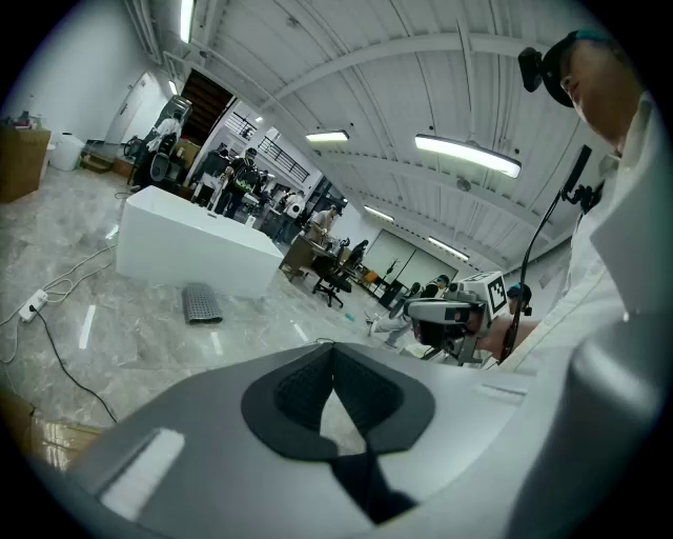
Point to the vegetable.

I don't see the vegetable anywhere in the frame.

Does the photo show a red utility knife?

no

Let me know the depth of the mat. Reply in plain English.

I'd estimate 1.01 metres.

